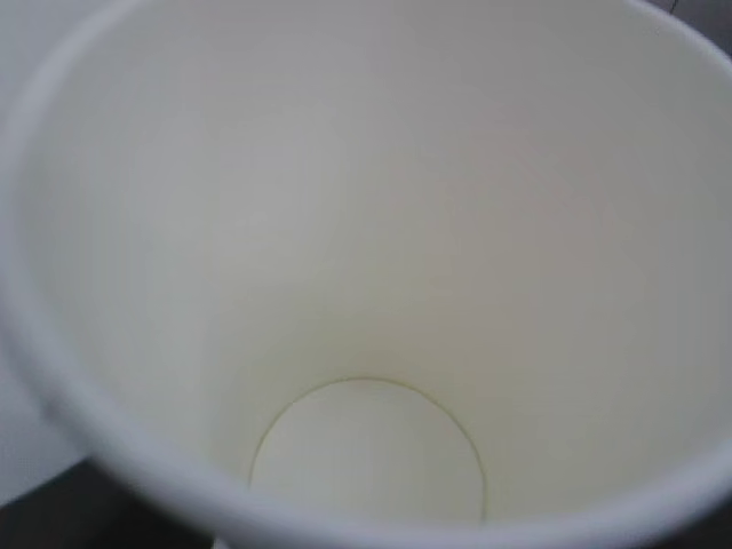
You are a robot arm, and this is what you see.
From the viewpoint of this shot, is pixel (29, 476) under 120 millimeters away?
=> no
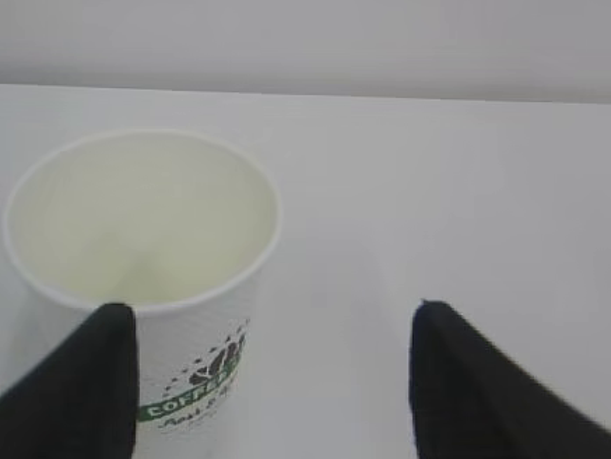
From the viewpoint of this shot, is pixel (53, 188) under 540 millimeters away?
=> yes
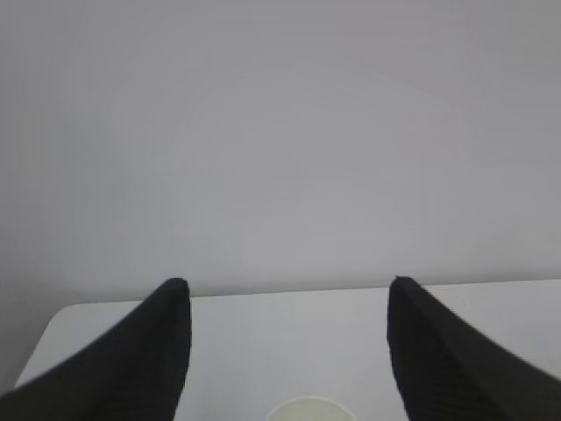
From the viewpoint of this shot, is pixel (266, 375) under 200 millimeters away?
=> no
